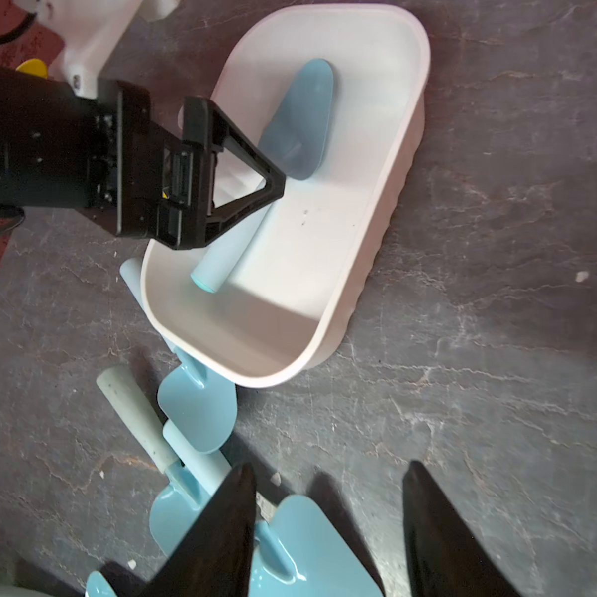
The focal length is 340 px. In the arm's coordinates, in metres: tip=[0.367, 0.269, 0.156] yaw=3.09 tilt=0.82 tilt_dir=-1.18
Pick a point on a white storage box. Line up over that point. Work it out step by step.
White storage box: at (368, 36)
Spot straight below the gripper: (415, 430)
Offset right in the image ≈ -0.008 m
Offset up in the image ≈ 0.249 m
Image right, in the arm's axes = (cos(yaw), sin(yaw)) = (cos(3.09), sin(3.09)) = (-0.999, 0.052)
Image up, in the arm's axes = (-sin(yaw), cos(yaw)) = (-0.052, -0.999)
Move = offset right × image right + offset up × image up = -0.008 × (-0.999, 0.052) + 0.249 × (-0.052, -0.999) = (-0.005, -0.249) m
Goal = tip + move = (0.367, 0.269) + (-0.005, -0.249) = (0.362, 0.020) m
Length of the move = √((-0.005)² + (-0.249)²) = 0.249 m
Lined up to begin with (within 0.02 m)? 0.249 ≥ 0.02, so no
